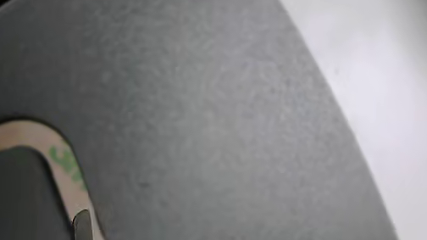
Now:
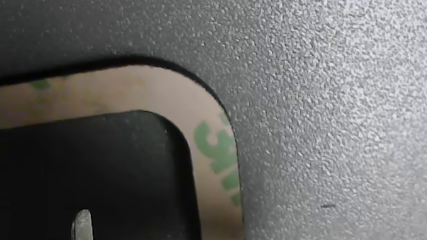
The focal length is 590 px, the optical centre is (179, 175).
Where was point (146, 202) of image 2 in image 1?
[34, 201]
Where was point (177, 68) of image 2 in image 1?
[34, 118]
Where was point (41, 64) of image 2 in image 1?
out of view
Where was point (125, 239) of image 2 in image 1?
[27, 227]
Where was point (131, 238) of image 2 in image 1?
[30, 226]
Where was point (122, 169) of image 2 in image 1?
[16, 183]
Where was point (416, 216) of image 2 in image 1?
[211, 181]
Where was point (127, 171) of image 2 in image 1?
[19, 184]
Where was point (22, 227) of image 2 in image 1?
out of view
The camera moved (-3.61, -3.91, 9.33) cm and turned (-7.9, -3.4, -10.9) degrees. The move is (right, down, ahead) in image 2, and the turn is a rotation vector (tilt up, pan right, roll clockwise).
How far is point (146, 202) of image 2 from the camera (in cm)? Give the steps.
In image 1: (34, 201)
Lens distortion: too large to triangulate
Depth by eye ~ 14.7 cm
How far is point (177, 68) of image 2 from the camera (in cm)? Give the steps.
In image 1: (34, 118)
Lens distortion: too large to triangulate
Depth by eye ~ 13.4 cm
